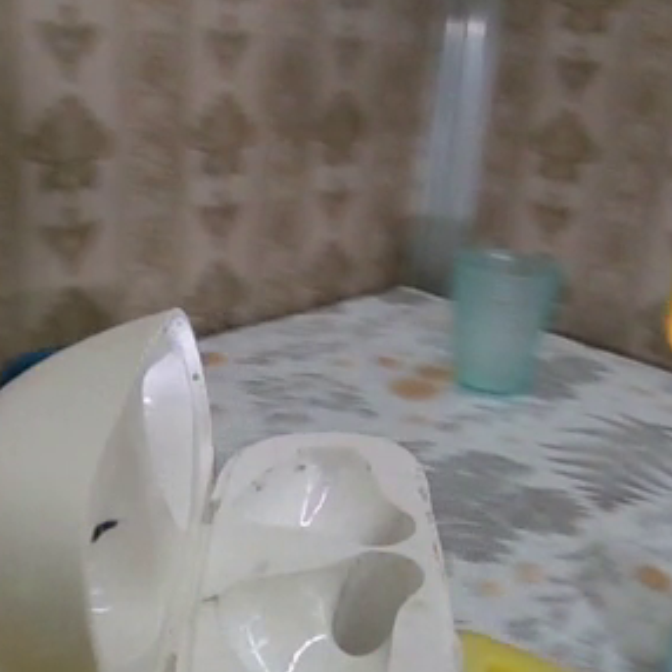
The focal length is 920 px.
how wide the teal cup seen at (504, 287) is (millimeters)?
65mm
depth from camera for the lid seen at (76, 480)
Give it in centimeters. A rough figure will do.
6cm
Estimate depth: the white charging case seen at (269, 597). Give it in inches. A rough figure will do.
3in
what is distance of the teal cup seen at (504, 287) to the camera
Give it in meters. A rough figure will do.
0.65m
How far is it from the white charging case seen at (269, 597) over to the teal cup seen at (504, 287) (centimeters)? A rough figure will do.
61cm
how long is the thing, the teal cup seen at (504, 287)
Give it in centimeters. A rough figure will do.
11cm
